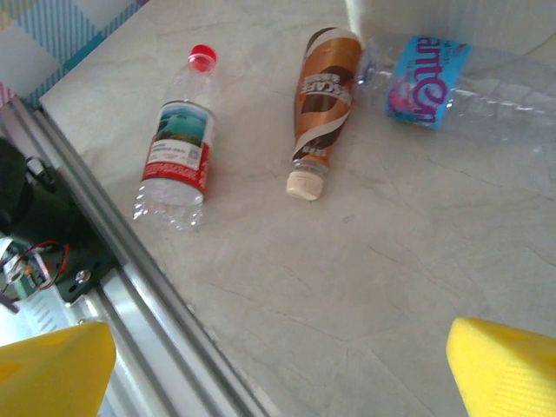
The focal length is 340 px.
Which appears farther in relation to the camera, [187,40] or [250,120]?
[187,40]

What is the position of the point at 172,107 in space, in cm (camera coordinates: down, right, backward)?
(-10.4, -10.3, -34.6)

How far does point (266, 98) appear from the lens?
0.399m

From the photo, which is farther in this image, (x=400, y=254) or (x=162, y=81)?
(x=162, y=81)

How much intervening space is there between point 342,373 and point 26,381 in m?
0.243

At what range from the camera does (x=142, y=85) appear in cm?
47.8

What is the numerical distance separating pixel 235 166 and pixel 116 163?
0.168 m

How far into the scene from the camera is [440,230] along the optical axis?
28.4cm

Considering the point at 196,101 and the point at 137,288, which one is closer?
the point at 137,288

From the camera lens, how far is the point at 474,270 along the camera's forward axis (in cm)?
26.5

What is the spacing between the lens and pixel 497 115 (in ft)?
0.895

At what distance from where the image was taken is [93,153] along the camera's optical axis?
451 mm

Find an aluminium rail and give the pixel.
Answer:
(129, 287)

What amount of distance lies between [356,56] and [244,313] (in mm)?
260

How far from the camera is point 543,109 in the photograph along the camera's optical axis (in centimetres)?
26.1

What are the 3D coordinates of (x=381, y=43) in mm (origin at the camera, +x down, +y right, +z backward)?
(-143, 93, -292)

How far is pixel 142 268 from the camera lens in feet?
1.173

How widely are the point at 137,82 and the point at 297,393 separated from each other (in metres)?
0.446
